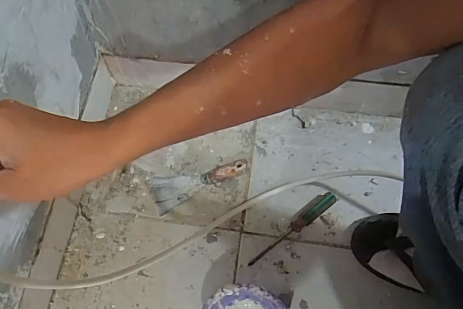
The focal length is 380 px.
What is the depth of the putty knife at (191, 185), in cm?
65.1
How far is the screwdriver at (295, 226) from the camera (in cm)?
60.9
